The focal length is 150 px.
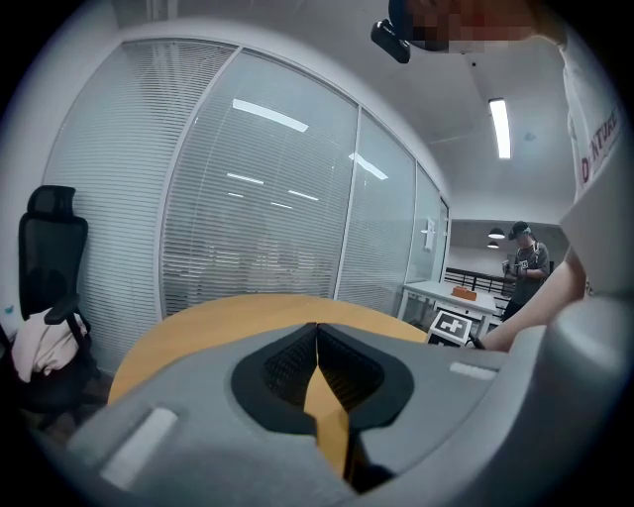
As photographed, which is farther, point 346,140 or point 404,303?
point 404,303

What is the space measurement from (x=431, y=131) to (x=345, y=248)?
9.888ft

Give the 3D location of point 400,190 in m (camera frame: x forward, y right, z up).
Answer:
(1.468, 0.924, 0.672)

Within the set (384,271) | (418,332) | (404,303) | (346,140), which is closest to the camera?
(418,332)

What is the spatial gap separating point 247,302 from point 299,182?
29.30 inches

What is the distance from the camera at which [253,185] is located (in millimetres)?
747

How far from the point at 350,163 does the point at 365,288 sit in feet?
3.51

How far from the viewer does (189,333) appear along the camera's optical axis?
32.7cm

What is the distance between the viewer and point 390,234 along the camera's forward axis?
1.43 m

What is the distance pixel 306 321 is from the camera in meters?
0.57

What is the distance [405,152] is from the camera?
1505mm

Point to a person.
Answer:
(524,267)

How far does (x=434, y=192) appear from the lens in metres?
2.09

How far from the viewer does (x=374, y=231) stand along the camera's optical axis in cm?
128.4

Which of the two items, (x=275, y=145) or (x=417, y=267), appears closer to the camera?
(x=275, y=145)

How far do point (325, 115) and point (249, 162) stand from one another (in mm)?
727

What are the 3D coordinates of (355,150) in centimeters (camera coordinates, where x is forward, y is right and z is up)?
(107.5, 31.1, 83.4)

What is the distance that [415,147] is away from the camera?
5.463 ft
